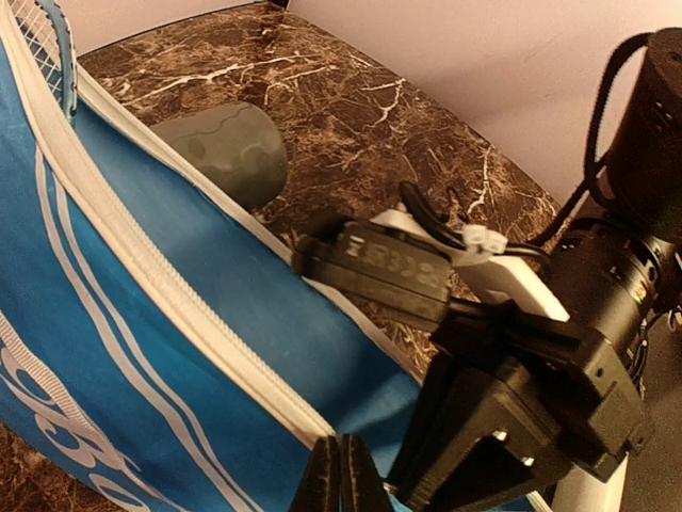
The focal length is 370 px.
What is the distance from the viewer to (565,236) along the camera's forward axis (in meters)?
0.143

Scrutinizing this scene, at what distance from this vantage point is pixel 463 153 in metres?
0.471

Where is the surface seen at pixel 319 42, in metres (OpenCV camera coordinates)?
(-0.020, -0.339, 0.510)

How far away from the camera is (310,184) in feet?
1.110

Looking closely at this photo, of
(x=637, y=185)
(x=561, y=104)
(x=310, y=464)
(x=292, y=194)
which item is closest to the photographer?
(x=310, y=464)

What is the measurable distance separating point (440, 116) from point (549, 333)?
1.559 ft

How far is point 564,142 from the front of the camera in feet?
1.671

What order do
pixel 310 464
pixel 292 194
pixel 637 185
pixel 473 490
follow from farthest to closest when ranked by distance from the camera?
pixel 292 194 → pixel 473 490 → pixel 637 185 → pixel 310 464

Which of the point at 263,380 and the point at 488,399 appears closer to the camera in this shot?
the point at 263,380

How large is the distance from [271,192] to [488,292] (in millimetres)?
170

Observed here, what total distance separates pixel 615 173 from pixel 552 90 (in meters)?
0.500

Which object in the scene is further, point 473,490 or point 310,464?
point 473,490

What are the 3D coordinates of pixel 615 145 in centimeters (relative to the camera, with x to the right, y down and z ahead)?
(11.0, -4.3, 10.7)

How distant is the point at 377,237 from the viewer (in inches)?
4.28

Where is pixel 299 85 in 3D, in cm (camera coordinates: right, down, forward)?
(-4.0, -21.3, 42.1)

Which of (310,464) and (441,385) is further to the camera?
(441,385)

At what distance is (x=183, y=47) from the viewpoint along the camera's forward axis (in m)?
0.393

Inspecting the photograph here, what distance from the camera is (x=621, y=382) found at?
8.3 cm

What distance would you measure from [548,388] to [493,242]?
0.056m

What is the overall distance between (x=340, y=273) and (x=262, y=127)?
0.542 feet

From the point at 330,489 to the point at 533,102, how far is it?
627mm

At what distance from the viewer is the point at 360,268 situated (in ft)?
0.355

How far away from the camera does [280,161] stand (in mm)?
247
